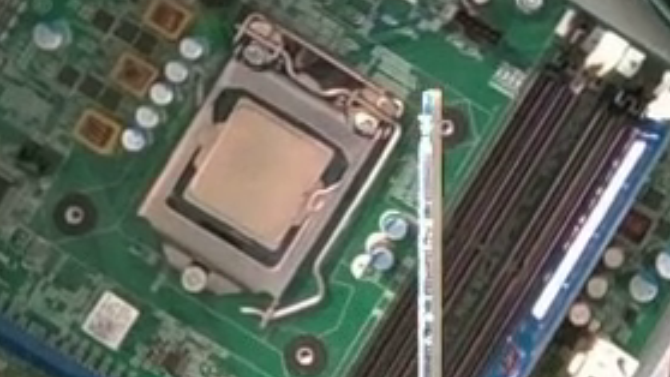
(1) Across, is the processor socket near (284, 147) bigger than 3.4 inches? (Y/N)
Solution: N
